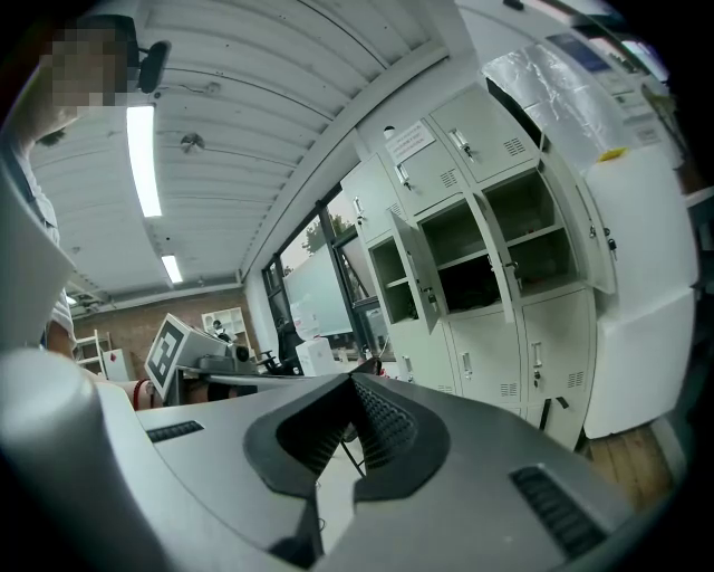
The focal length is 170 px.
The depth gap between the open locker doors seen at column 495, row 263 and the farther pixel column 300, row 154 is 4.2 feet.
Of the two, pixel column 212, row 179 and pixel column 282, row 301, the one nearest the camera is pixel column 212, row 179.
Pixel column 275, row 269 is at a depth of 11.6 feet.
Pixel column 324, row 160 sits 5.2 feet from the camera.
The camera's distance to pixel column 421, row 334 comes out to 2.5 feet.
The actual distance between the open locker doors seen at column 495, row 263 and pixel column 300, row 154 is close to 7.3 feet.
Going straight from pixel column 275, row 269 to pixel column 421, row 334 covers 11.6 feet.
Along the camera's viewing axis, pixel column 372, row 153 is 2.5 feet out.
